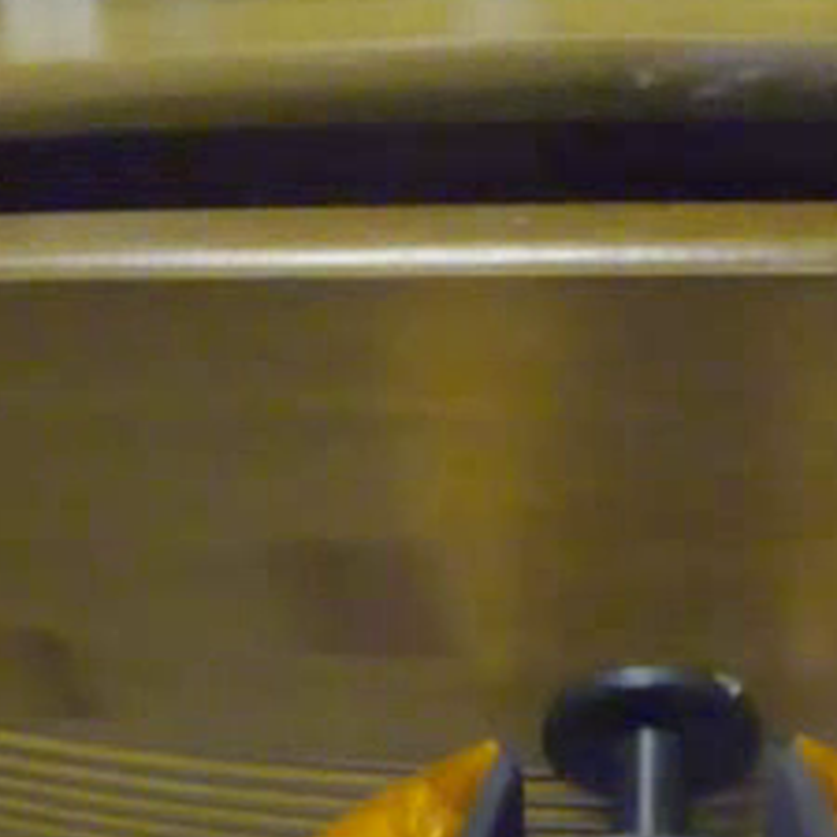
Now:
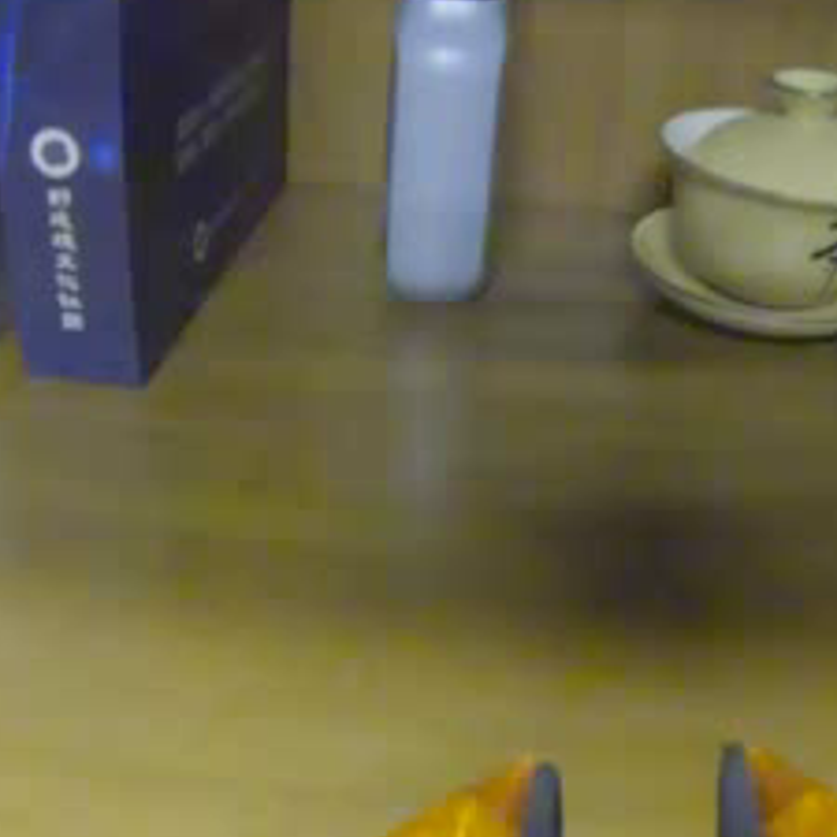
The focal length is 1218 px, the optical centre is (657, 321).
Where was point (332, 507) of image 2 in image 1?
out of view
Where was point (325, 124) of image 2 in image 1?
out of view
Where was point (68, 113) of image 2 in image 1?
out of view
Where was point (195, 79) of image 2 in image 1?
out of view
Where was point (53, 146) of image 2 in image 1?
out of view
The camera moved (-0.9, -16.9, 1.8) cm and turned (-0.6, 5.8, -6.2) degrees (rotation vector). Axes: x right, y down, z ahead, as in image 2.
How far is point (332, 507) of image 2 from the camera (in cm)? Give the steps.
Same point in image 1: out of view, so can't triangulate
Estimated depth ≈ 26.4 cm
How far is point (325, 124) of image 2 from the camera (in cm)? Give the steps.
Same point in image 1: out of view, so can't triangulate
Estimated depth ≈ 42.4 cm
